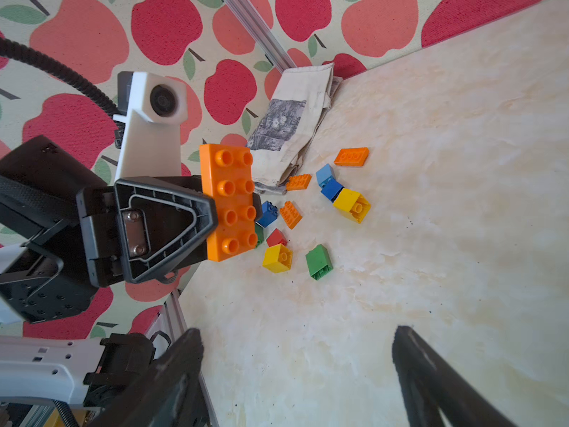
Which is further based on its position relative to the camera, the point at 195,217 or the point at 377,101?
the point at 377,101

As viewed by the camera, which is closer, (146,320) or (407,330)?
(407,330)

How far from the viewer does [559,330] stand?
0.553 ft

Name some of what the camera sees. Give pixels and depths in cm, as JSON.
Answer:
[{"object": "loose bricks", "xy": [278, 257], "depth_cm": 40.2}]

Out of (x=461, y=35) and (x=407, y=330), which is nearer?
(x=407, y=330)

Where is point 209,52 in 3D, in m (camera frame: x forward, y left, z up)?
(0.667, 0.209, 0.420)

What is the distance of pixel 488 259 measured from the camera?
8.63 inches

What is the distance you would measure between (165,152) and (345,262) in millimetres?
259

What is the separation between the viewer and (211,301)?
535mm

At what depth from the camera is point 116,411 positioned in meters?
0.064

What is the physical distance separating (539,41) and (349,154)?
0.929 ft

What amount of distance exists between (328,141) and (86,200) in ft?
1.551

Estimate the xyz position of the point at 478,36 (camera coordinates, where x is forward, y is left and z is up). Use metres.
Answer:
(0.373, -0.325, 0.275)

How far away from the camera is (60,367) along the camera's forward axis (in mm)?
316

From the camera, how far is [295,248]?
1.401 feet

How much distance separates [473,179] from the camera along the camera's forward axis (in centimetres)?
26.6

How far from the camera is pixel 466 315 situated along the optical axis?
21.1cm

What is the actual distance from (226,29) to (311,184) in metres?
0.528
